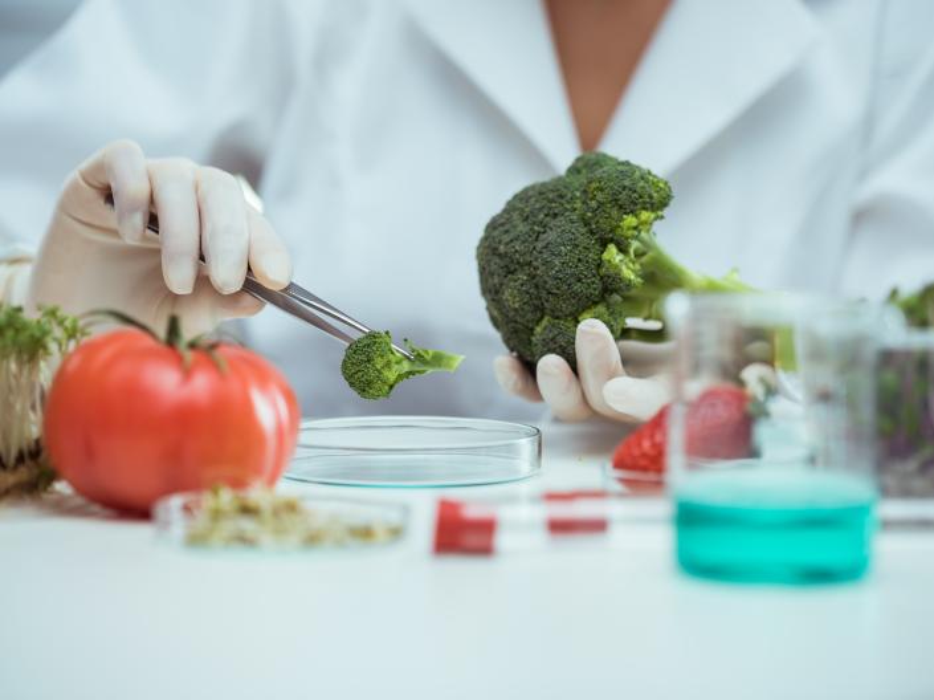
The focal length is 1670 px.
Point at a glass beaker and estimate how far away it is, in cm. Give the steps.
Pixel: (773, 436)
Edges: (767, 296), (778, 580)
Apparent span = √((778 - 767)² + (580 - 296)²) = 284 px
Actual span ≈ 8.3 cm
Depth = focal length × actual span / apparent span = 1670 × 8.3 / 284 = 48.8 cm
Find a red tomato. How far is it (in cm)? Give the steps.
Pixel: (166, 419)
Edges: (47, 419), (298, 419)
Apparent span = 298 - 47 = 251 px
Actual span ≈ 7.9 cm
Depth = focal length × actual span / apparent span = 1670 × 7.9 / 251 = 52.6 cm
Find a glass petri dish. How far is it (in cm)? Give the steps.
Pixel: (415, 451)
Edges: (296, 454), (539, 451)
Apparent span = √((539 - 296)² + (454 - 451)²) = 243 px
Actual span ≈ 9.2 cm
Depth = focal length × actual span / apparent span = 1670 × 9.2 / 243 = 63.2 cm
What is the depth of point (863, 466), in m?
0.493
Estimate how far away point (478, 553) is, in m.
0.507
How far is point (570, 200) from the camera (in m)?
0.766
